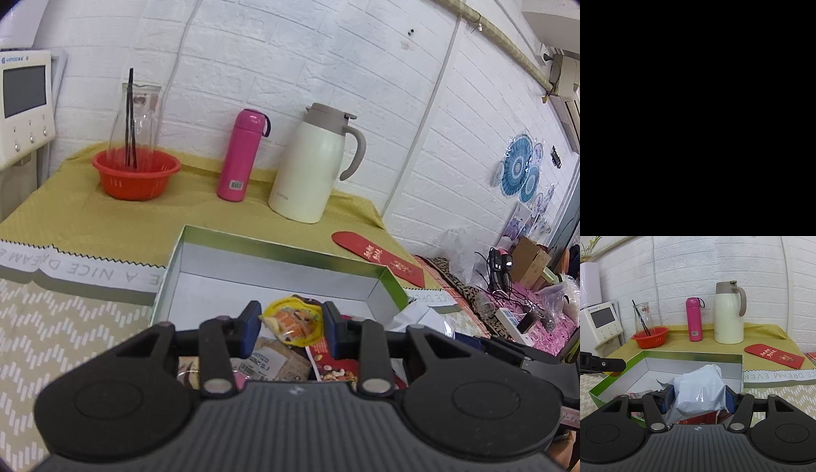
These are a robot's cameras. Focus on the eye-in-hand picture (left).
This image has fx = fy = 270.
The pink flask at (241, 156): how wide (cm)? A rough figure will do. The real width of the pink flask at (241, 156) is roughly 6 centimetres.
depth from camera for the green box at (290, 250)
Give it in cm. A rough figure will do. The camera sees the green box at (290, 250) at a depth of 33 centimetres.
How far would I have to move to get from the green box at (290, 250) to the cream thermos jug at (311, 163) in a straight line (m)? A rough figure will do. The cream thermos jug at (311, 163) lies at a distance from the green box at (290, 250) of about 0.28 metres.
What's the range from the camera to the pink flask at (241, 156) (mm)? The z-distance from the camera to the pink flask at (241, 156) is 529 millimetres.
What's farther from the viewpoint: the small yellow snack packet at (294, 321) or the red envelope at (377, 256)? In this photo, of the small yellow snack packet at (294, 321) and the red envelope at (377, 256), the more distant one is the red envelope.
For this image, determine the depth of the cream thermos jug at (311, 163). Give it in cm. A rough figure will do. Along the camera's viewing axis, the cream thermos jug at (311, 163) is 55 centimetres out.
